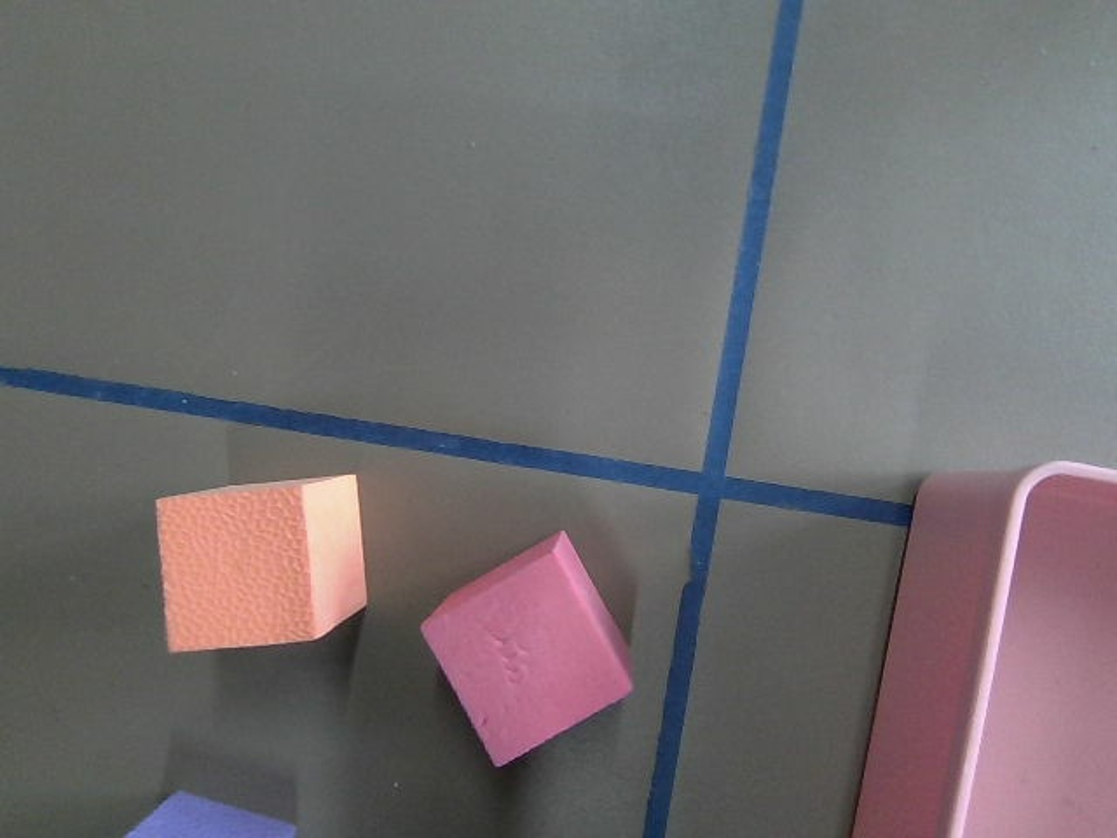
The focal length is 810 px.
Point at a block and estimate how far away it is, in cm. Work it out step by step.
Pixel: (262, 557)
Opposite edges: (163, 573), (361, 555)
Size in the image = √((361 − 163)² + (573 − 555)²) = 199 px
True size ≈ 8.1 cm
Depth = focal length × true size ÷ size in the image = 810 × 8.1 ÷ 199 = 33.0 cm
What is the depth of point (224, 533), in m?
0.314
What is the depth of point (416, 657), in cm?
37.0
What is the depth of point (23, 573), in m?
0.383
